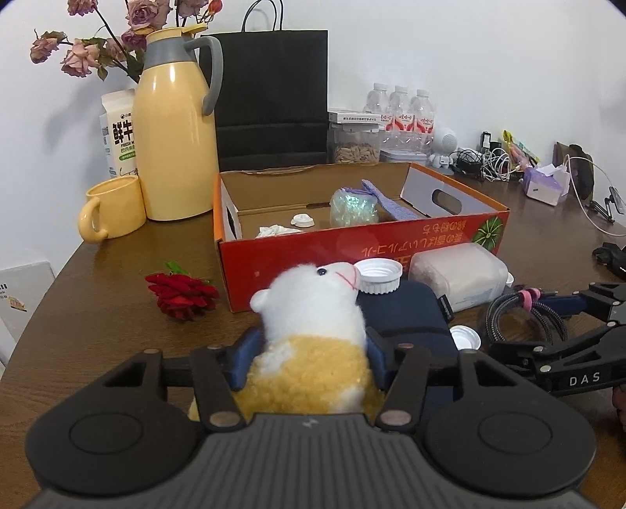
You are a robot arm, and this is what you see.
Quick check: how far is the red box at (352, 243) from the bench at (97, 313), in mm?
approximately 260 millimeters

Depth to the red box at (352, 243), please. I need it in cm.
approximately 23.8 centimeters

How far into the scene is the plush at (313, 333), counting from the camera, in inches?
approximately 4.7 inches

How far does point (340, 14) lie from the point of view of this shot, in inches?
approximately 19.9 inches

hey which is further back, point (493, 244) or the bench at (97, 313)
point (493, 244)

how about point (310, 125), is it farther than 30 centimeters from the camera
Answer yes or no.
yes

